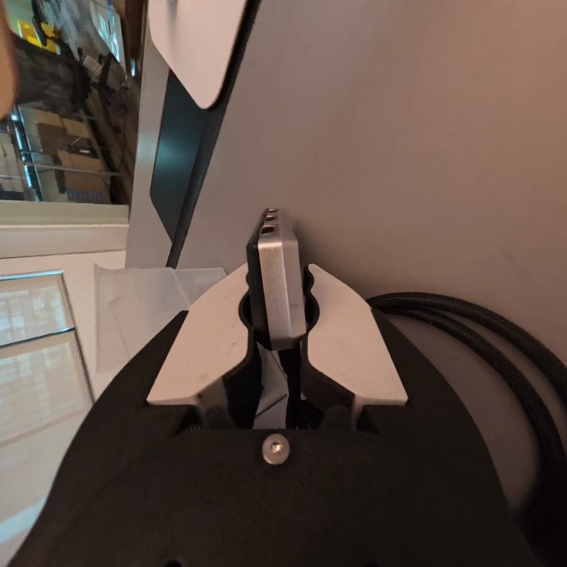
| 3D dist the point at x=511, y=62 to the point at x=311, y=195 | 0.10 m |
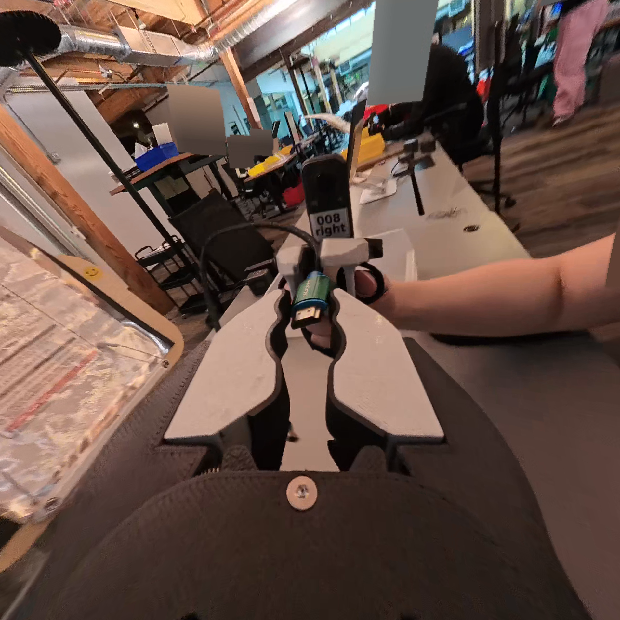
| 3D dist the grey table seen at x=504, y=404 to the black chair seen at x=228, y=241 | 1.09 m |
